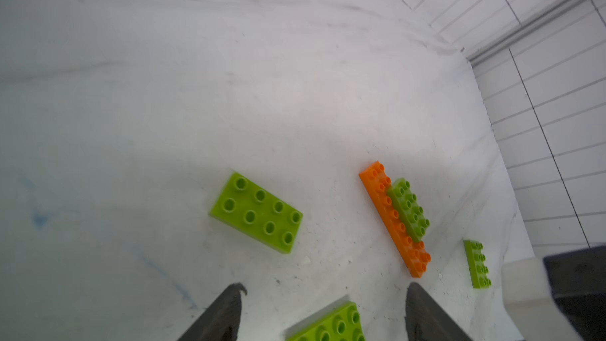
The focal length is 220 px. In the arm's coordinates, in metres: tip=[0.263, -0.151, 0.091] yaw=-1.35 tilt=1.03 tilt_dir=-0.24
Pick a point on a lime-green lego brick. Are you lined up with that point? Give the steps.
Lime-green lego brick: at (247, 208)
Spot straight below the gripper: (244, 282)
Gap right in the picture ≈ -0.008 m
Gap up in the picture ≈ 0.044 m
Picture right, in the arm's axes = (cos(yaw), sin(yaw)) = (cos(-1.35), sin(-1.35)) = (0.219, -0.976)
Picture up, in the arm's axes = (-sin(yaw), cos(yaw)) = (0.976, 0.219)
Move = gap right × picture right + gap up × picture up = -0.008 × (0.219, -0.976) + 0.044 × (0.976, 0.219) = (0.041, 0.017) m
Goal = tip + move = (0.263, -0.151) + (0.041, 0.017) = (0.304, -0.134) m
Length of the move = √(0.041² + 0.017²) = 0.044 m
Lined up (within 0.02 m)? 0.044 ≥ 0.02, so no
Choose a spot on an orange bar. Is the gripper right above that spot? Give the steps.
Orange bar: at (373, 177)
Spot straight below the gripper: (244, 282)
Gap right in the picture ≈ 0.126 m
Gap up in the picture ≈ 0.093 m
Picture right, in the arm's axes = (cos(yaw), sin(yaw)) = (cos(-1.35), sin(-1.35)) = (0.219, -0.976)
Picture up, in the arm's axes = (-sin(yaw), cos(yaw)) = (0.976, 0.219)
Move = gap right × picture right + gap up × picture up = 0.126 × (0.219, -0.976) + 0.093 × (0.976, 0.219) = (0.118, -0.103) m
Goal = tip + move = (0.263, -0.151) + (0.118, -0.103) = (0.381, -0.254) m
Length of the move = √(0.118² + (-0.103)²) = 0.157 m
Lined up (within 0.02 m)? 0.157 ≥ 0.02, so no
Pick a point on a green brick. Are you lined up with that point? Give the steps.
Green brick: at (473, 248)
Spot straight below the gripper: (244, 282)
Gap right in the picture ≈ 0.348 m
Gap up in the picture ≈ 0.033 m
Picture right, in the arm's axes = (cos(yaw), sin(yaw)) = (cos(-1.35), sin(-1.35)) = (0.219, -0.976)
Picture up, in the arm's axes = (-sin(yaw), cos(yaw)) = (0.976, 0.219)
Move = gap right × picture right + gap up × picture up = 0.348 × (0.219, -0.976) + 0.033 × (0.976, 0.219) = (0.108, -0.332) m
Goal = tip + move = (0.263, -0.151) + (0.108, -0.332) = (0.371, -0.483) m
Length of the move = √(0.108² + (-0.332)²) = 0.349 m
Lined up (within 0.02 m)? 0.349 ≥ 0.02, so no
